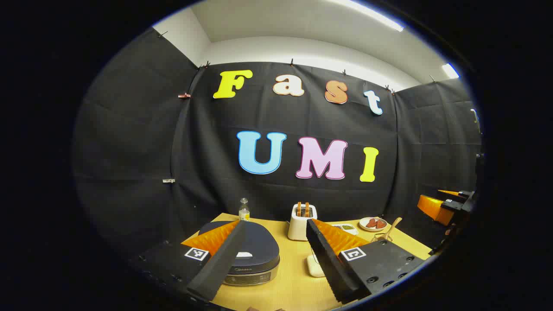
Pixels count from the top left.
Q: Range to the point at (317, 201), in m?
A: 0.839 metres
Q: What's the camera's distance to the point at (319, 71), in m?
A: 0.890 metres
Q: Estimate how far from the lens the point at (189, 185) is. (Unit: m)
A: 0.824 metres
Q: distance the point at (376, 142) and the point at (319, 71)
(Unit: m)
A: 0.779 metres
